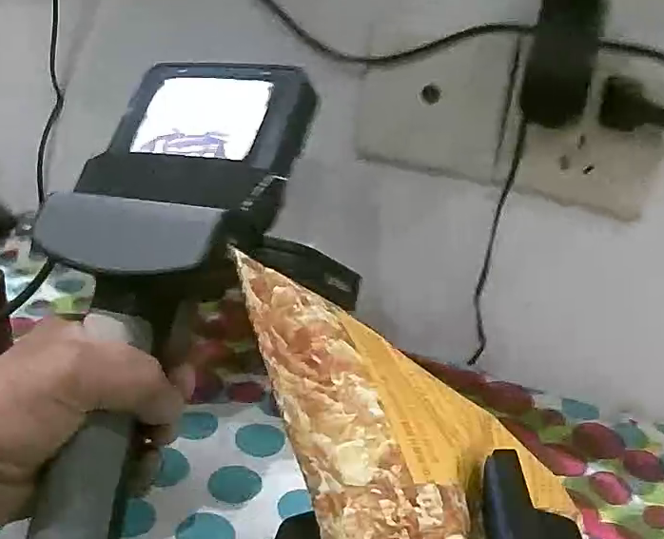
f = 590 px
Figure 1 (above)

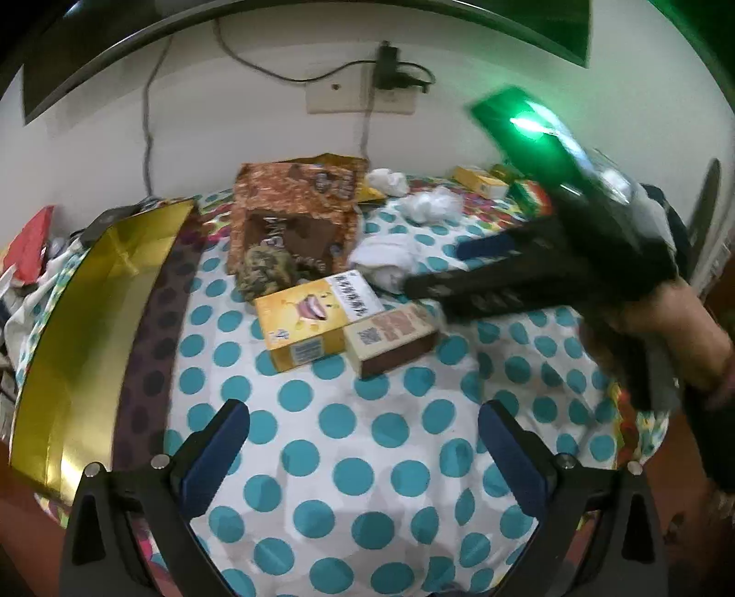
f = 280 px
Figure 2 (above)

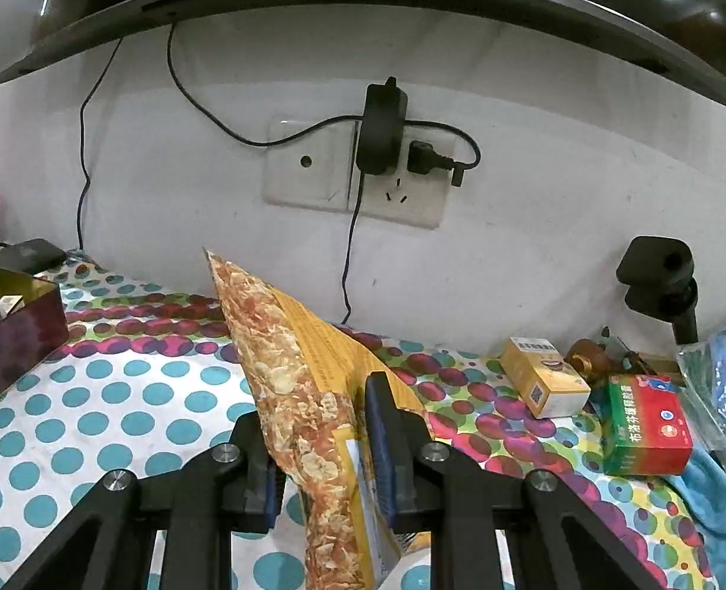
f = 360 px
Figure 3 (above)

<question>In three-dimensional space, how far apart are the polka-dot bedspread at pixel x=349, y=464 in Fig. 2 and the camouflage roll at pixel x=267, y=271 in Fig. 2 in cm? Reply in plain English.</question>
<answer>I get 14.8 centimetres.</answer>
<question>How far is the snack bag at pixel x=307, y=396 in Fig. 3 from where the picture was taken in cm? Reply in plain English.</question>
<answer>Looks like 8.8 centimetres.</answer>
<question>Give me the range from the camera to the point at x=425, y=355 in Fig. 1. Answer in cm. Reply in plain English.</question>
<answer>It's 36.5 centimetres away.</answer>
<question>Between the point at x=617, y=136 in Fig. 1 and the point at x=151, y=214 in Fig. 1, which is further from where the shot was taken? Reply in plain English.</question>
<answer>Probably the point at x=617, y=136 in Fig. 1.</answer>
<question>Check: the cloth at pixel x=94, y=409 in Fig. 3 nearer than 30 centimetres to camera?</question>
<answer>Yep.</answer>
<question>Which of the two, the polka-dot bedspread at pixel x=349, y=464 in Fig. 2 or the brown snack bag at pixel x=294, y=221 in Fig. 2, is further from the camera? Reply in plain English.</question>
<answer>The brown snack bag, I'd say.</answer>
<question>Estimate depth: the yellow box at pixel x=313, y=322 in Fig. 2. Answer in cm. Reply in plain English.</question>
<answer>The depth is 18.9 centimetres.</answer>
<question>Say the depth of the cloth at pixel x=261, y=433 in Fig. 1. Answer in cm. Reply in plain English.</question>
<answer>27.7 centimetres, roughly.</answer>
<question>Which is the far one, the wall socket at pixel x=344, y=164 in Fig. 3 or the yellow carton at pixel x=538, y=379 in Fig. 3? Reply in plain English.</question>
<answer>Farther: the wall socket</answer>
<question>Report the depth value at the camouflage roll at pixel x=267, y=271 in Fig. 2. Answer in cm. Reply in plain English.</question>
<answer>I'd estimate 20.4 centimetres.</answer>
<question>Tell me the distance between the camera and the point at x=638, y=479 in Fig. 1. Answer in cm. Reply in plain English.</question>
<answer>25.1 centimetres, roughly.</answer>
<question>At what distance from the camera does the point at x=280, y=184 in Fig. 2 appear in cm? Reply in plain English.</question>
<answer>Close to 22.7 centimetres.</answer>
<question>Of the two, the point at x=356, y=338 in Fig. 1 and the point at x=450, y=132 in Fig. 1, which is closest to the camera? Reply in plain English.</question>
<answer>It looks like the point at x=356, y=338 in Fig. 1 is nearer.</answer>
